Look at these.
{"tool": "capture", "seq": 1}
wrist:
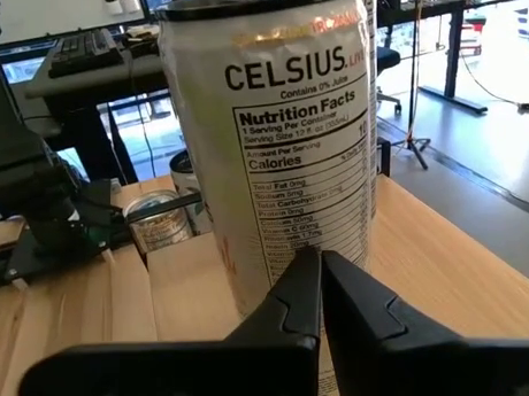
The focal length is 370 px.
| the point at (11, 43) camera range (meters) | 2.71 |
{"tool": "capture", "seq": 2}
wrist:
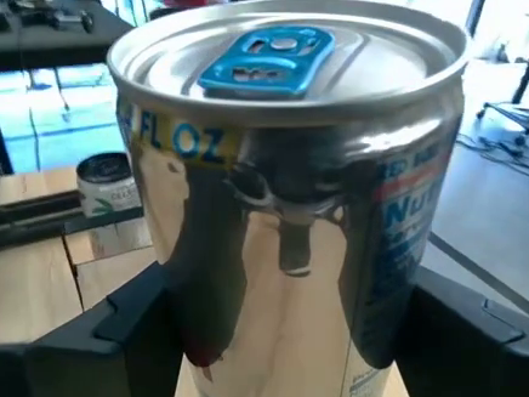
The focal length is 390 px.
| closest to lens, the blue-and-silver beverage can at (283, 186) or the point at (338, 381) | blue-and-silver beverage can at (283, 186) |
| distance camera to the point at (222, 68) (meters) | 0.07 |
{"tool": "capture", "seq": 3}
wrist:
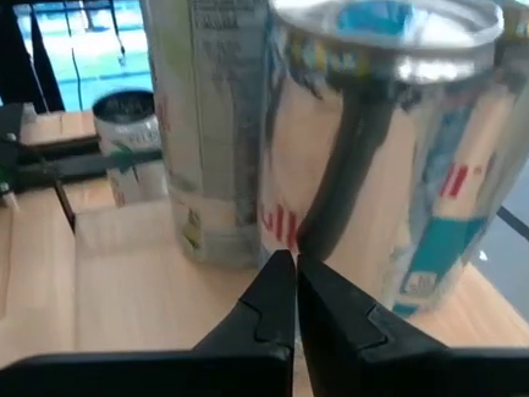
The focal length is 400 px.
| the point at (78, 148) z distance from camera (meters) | 0.51 |
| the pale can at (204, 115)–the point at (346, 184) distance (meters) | 0.06 |
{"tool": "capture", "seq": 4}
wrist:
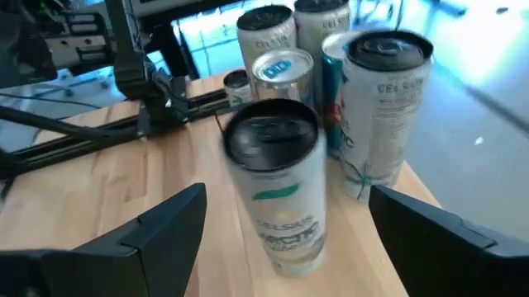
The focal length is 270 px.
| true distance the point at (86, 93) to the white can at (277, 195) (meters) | 2.99 |
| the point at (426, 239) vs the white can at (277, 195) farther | white can at (277, 195) |
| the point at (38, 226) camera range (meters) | 0.51 |
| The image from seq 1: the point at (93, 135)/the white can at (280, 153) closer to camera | white can at (280, 153) |
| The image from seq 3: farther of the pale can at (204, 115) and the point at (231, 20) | pale can at (204, 115) |
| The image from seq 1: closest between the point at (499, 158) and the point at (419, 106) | point at (499, 158) |
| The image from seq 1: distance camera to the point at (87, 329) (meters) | 0.42 |
